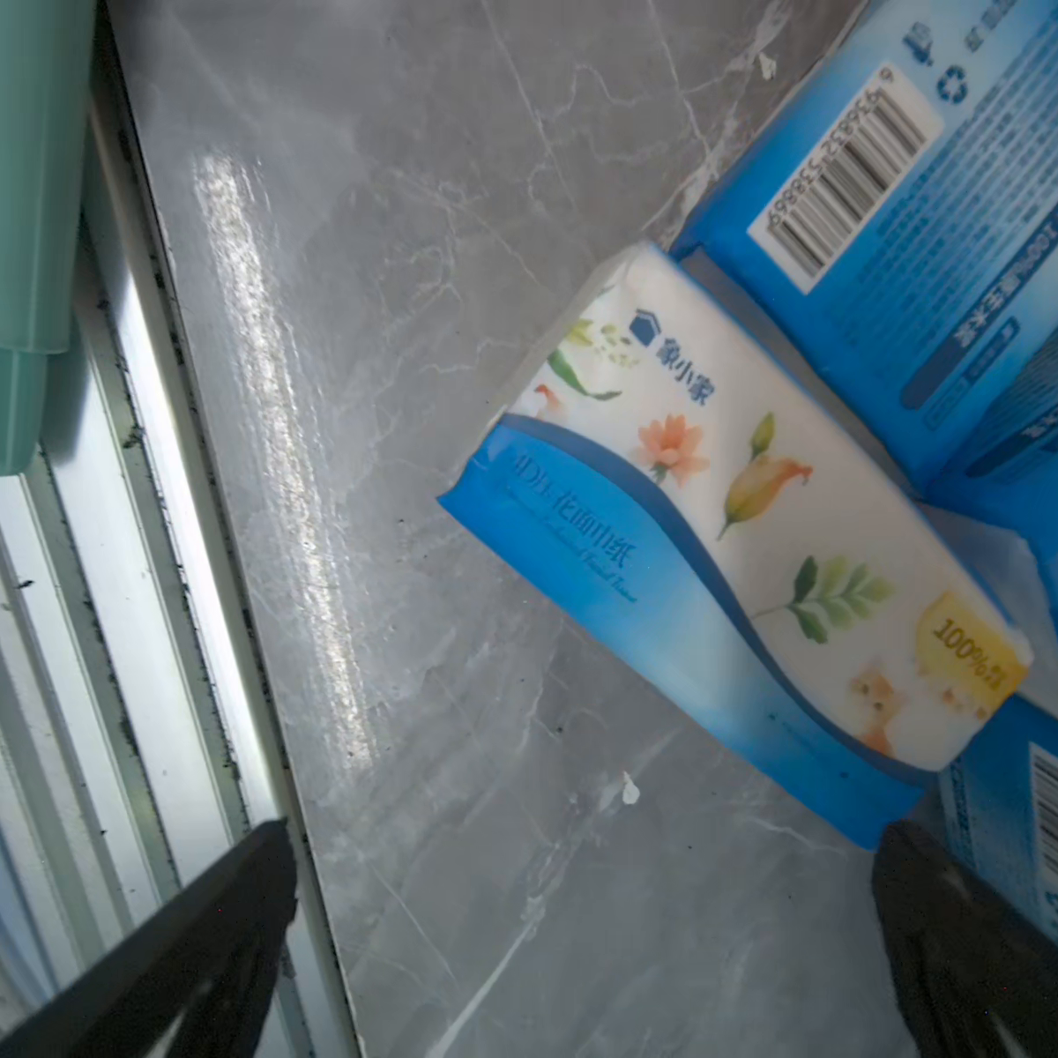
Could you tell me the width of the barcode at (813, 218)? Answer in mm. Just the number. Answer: 19
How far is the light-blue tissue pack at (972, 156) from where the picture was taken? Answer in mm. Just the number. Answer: 135
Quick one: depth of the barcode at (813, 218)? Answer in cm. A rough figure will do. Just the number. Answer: 13
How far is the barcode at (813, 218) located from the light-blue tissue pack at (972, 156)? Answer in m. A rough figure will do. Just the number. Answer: 0.04
